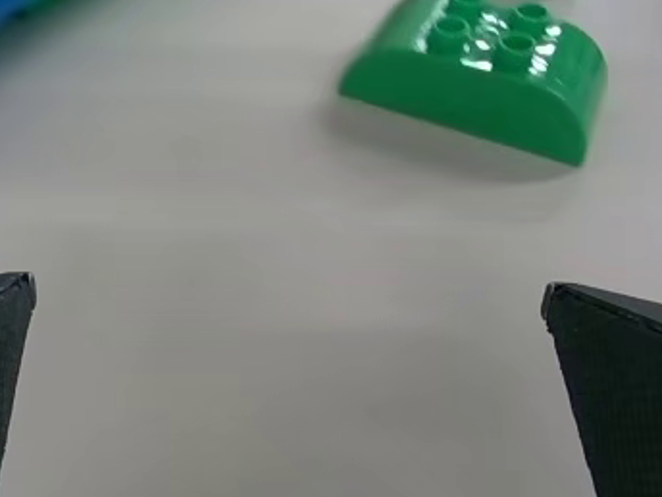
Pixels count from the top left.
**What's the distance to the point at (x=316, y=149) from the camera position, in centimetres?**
Roughly 18.4 centimetres from the viewpoint.

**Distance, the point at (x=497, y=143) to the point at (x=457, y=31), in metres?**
Approximately 0.029 metres.

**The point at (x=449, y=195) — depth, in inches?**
The camera is 7.0 inches from the point at (x=449, y=195).

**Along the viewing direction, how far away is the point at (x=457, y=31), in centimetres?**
The depth is 18.8 centimetres.

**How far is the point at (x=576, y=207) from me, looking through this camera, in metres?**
It's roughly 0.177 metres from the lens.

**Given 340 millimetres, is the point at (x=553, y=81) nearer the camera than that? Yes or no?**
Yes

